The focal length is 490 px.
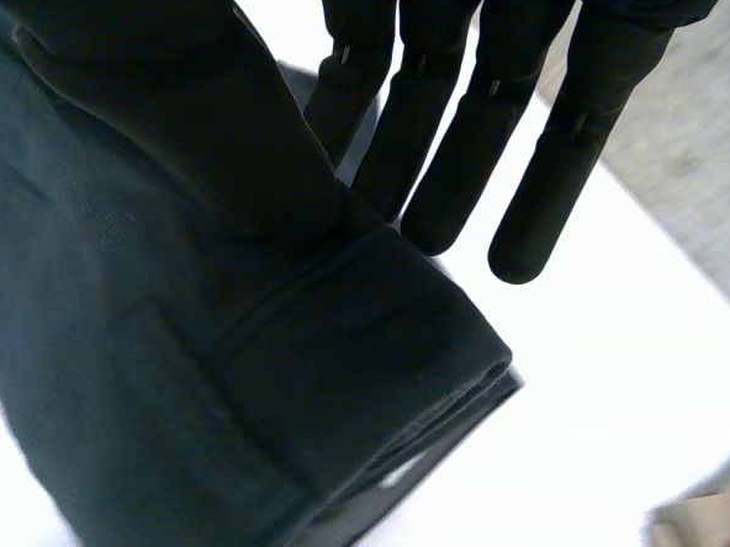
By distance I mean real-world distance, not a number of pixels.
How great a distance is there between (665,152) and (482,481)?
1.684 feet

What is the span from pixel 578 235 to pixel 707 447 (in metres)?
0.218

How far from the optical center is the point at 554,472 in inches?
12.11

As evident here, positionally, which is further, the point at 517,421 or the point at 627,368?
the point at 627,368

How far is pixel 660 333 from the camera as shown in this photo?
0.462 m

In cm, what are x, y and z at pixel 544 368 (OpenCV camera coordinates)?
(13.2, 7.0, 35.7)

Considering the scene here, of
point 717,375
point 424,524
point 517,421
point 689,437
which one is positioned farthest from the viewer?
point 717,375

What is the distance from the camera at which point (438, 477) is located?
0.270 metres

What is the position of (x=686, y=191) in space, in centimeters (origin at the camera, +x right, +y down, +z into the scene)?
(39.5, -10.1, 58.8)

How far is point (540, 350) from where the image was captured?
14.47 inches

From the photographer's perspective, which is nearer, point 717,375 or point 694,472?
point 694,472

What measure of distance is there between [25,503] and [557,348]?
1.122 ft

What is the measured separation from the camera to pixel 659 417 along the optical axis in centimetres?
38.6

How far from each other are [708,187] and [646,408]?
13.20 inches

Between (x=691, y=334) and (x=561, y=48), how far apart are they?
0.409 meters

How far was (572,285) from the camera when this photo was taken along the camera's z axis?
439 millimetres

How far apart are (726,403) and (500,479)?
0.984 feet

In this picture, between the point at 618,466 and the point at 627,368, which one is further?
the point at 627,368

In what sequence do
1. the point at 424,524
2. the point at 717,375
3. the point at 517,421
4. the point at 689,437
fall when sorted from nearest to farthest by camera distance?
the point at 424,524
the point at 517,421
the point at 689,437
the point at 717,375

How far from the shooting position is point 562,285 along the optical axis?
43.1 cm

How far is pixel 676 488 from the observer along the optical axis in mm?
348

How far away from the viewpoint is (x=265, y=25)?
1.505 feet

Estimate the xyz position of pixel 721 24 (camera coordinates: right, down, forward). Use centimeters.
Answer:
(39.2, -27.4, 52.2)
